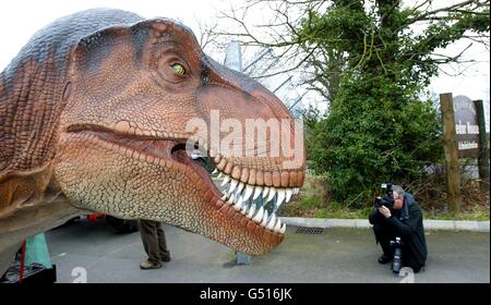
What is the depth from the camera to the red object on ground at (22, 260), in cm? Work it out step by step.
Edges: (24, 241), (21, 280)
Real size across the view: about 28.2 cm
Size in pixels = sqrt((24 - 21)^2 + (280 - 241)^2) = 39 px
Focal length: about 390 px
Depth = focal length * real size / size in pixels = 390 * 28.2 / 39 = 282.0 cm
